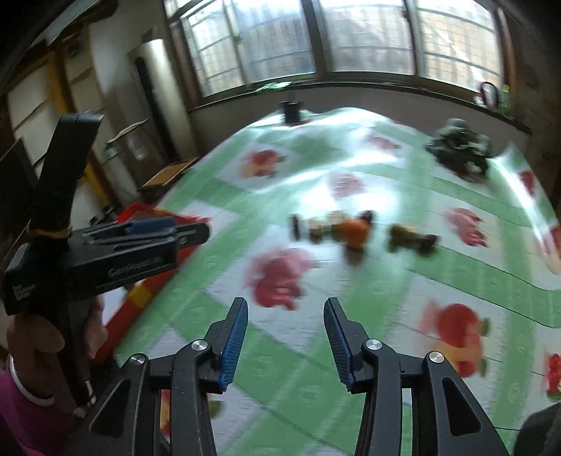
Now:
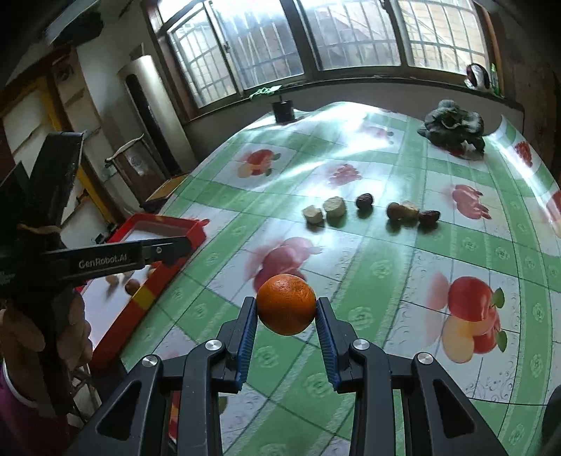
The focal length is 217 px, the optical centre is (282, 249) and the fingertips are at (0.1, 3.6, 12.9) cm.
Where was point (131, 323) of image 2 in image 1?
[126, 321]
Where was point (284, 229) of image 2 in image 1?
[286, 238]
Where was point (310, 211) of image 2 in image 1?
[314, 223]
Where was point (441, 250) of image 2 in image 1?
[436, 275]
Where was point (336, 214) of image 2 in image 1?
[339, 228]
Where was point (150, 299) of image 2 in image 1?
[146, 298]
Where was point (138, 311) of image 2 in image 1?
[134, 309]
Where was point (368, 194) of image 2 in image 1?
[372, 211]
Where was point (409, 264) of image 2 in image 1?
[405, 286]
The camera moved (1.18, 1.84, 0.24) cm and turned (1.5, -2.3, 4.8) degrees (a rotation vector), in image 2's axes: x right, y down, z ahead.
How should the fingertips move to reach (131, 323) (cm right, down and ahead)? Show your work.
Same point in image 1: (126, 321)
Lens distortion: too large to triangulate
Depth ≈ 22.0 cm
Right of the camera ≈ -19.7 cm
Down from the camera ≈ 9.7 cm
From the fingertips = (right, down, depth) - fingertips = (-19.7, 9.7, 22.0) - (0.1, 3.6, 12.9) = (-19.8, 6.1, 9.1) cm
Is that point where the fingertips would close? no
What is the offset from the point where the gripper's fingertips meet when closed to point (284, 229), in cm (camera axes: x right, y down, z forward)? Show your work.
Same point in image 1: (286, 238)
Lens distortion: small
Corrected for the turn = (286, 238) rotated by (-1.5, 2.3, -4.8) degrees = (294, 243)
Shift in y = 243 - 229 = 14 px
Pixels from centre = 243 - 249 = -6 px
Depth = (focal length * move down - pixels from centre * move ahead) / shift = (217 * 1.84 - (-6) * 0.24) / 14 = (399.28 - (-1.44)) / 14 = 400.72 / 14 = 28.6 cm
Right of the camera = (x - centre x) * depth / focal length = (284 - 282) * 28.6 / 217 = 0.3 cm
Down from the camera = (y - centre y) * depth / focal length = (229 - 249) * 28.6 / 217 = -2.6 cm
From the fingertips = (right, down, depth) - fingertips = (0.3, -2.6, 28.6) - (0.1, 3.6, 12.9) = (0.2, -6.2, 15.7) cm
Is that point where the fingertips would close? no
